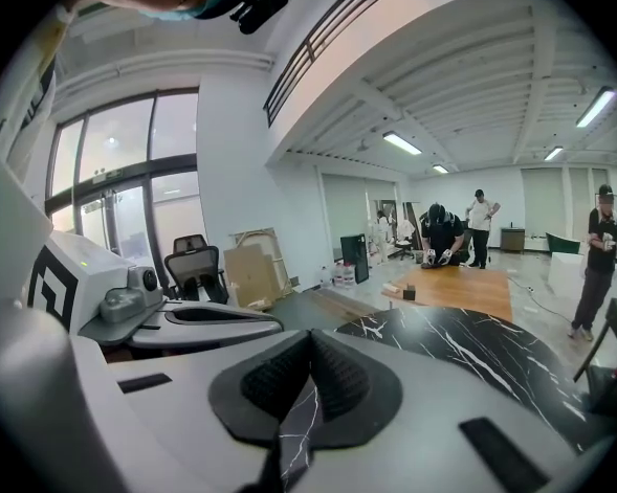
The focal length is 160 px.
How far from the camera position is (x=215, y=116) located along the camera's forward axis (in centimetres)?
230.0

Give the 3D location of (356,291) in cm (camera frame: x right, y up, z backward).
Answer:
(99.9, -93.3, -312.8)

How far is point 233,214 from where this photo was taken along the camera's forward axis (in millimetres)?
2640

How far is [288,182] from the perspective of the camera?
10.261 ft

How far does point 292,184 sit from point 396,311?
3.084m

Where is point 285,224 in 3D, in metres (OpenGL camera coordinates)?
(-0.459, 0.439, -3.124)

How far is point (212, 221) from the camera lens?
248.8 cm

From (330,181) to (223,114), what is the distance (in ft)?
9.104

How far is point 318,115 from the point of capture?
1.585 m

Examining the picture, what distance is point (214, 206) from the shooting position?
8.172ft

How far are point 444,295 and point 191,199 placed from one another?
12.590 ft

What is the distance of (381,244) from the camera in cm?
466.3

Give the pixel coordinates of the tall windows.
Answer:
(118, 181)

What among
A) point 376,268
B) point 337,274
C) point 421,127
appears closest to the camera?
point 421,127

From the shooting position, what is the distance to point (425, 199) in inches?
191.67

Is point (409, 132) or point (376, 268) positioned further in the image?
point (376, 268)

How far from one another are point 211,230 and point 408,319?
2.909 metres

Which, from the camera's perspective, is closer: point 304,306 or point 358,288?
point 304,306
